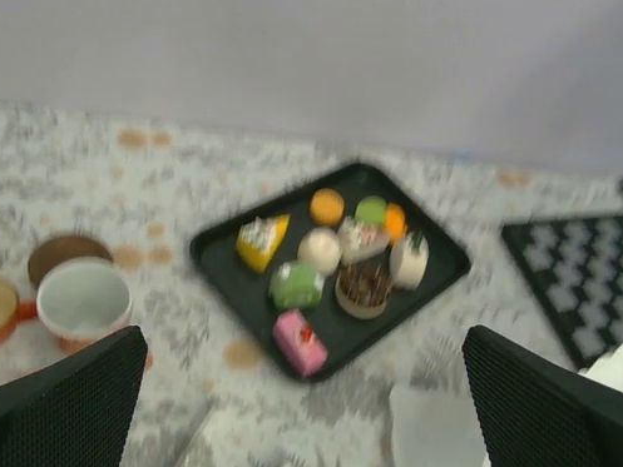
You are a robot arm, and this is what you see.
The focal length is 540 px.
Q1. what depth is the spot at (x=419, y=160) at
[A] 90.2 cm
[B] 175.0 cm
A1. A

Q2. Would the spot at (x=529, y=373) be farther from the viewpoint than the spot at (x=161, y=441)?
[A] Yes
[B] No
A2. B

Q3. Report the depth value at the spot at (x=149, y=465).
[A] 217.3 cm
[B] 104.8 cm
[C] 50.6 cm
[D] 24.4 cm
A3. C

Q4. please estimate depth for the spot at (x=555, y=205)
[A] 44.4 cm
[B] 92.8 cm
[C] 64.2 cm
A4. B

